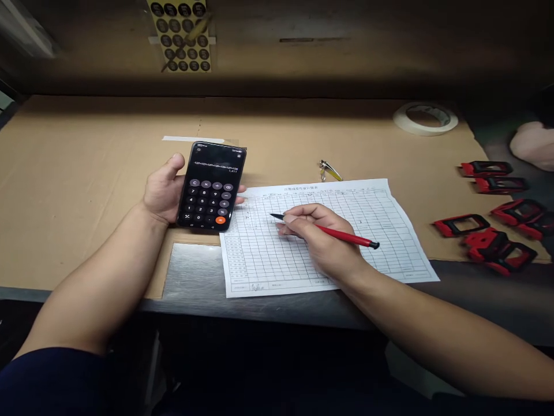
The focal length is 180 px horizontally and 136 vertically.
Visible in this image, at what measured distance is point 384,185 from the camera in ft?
1.25

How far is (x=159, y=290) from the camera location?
228 millimetres

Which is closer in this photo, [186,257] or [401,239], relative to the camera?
[186,257]

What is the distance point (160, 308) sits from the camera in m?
0.22

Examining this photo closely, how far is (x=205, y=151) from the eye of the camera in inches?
9.22

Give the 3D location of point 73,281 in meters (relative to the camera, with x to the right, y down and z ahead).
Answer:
(-0.221, 0.111, 0.149)

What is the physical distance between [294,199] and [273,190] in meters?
0.04

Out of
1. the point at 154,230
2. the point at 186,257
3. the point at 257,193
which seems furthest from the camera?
the point at 257,193

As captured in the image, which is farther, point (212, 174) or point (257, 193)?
point (257, 193)

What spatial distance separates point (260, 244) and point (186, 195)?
0.475 feet

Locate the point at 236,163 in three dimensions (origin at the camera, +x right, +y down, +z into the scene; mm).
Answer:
(-56, -84, 253)

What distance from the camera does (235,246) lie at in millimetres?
261

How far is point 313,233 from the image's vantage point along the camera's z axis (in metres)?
0.22

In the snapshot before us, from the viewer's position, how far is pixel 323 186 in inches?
13.81

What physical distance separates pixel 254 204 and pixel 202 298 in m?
0.20

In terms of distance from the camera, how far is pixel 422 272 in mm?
339

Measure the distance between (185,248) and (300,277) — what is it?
0.567 feet

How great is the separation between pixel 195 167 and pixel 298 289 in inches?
10.19

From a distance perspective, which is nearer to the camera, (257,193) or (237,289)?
(237,289)

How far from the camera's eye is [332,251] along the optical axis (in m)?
0.22

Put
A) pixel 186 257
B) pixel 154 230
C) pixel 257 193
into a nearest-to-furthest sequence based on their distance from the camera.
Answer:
pixel 154 230 → pixel 186 257 → pixel 257 193

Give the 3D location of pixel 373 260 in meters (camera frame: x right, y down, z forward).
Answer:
(0.131, 0.100, 0.319)

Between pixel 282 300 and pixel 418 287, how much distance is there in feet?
0.64
